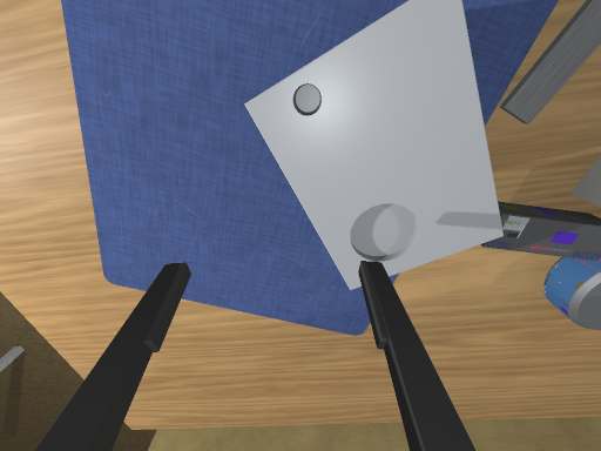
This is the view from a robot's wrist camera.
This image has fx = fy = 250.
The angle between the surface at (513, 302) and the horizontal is 0 deg.
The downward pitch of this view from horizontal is 61 deg.
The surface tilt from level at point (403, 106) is 0 deg.
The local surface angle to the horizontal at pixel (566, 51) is 0 deg.
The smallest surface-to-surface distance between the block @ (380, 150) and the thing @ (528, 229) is 3.1cm.
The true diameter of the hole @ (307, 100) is 1.3cm.
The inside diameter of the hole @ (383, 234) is 3.9cm.
